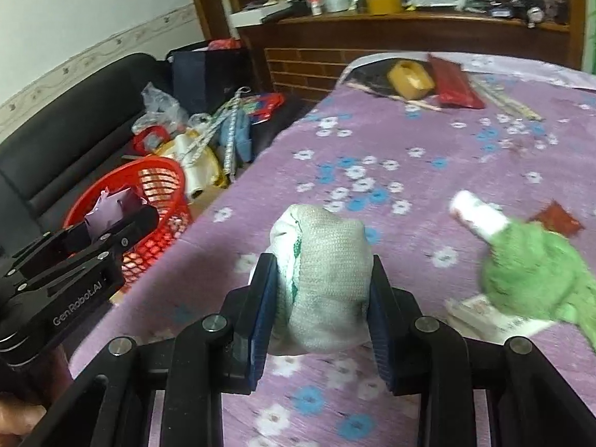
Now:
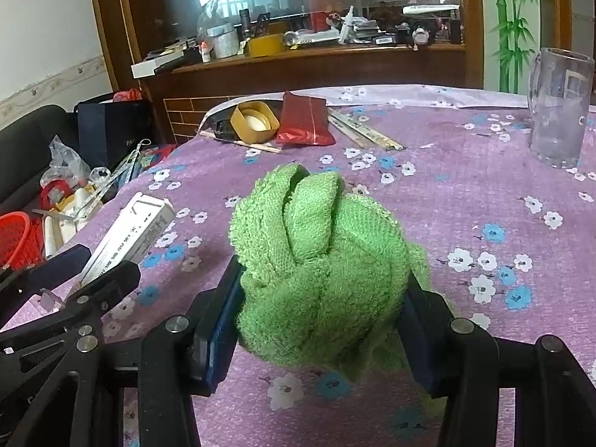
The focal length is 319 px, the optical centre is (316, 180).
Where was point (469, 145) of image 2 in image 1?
[591, 124]
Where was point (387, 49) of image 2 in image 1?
[501, 22]
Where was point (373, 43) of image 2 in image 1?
[488, 14]
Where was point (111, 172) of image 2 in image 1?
[212, 119]
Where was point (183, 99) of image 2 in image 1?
[288, 49]
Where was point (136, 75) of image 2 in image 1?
[235, 24]
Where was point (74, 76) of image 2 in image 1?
[160, 26]
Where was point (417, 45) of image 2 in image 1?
[532, 23]
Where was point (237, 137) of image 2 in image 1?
[395, 92]
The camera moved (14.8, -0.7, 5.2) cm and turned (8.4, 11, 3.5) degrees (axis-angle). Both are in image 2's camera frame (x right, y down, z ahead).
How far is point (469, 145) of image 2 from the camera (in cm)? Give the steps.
In image 1: (591, 124)
Lens distortion: too large to triangulate
Depth: about 41.0 cm
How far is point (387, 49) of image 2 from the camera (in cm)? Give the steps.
In image 1: (501, 22)
Lens distortion: too large to triangulate
Depth: about 72.1 cm
